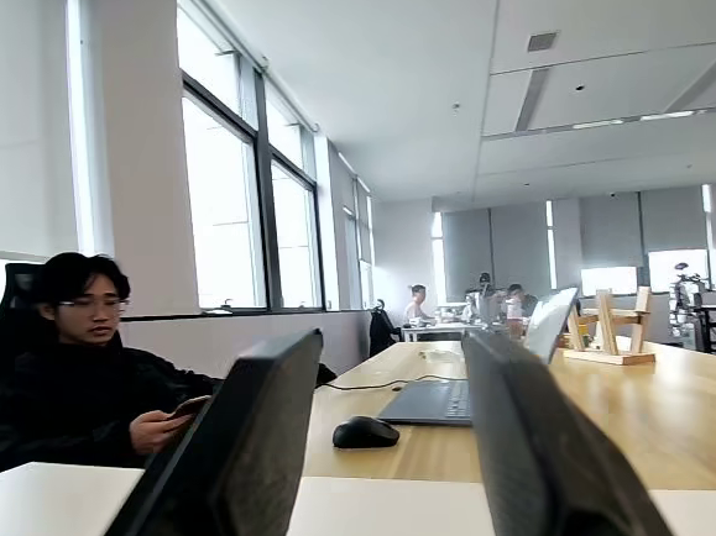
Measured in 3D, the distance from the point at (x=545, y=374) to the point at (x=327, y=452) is 19.5 inches.
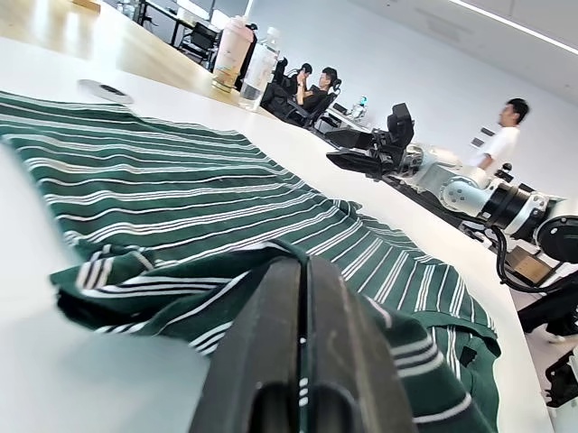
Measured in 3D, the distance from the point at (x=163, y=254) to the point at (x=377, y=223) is 12.7 inches.
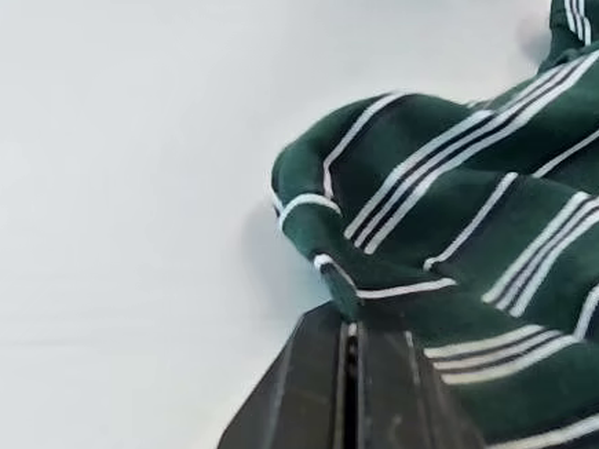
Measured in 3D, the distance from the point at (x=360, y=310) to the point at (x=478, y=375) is 1.1 inches.
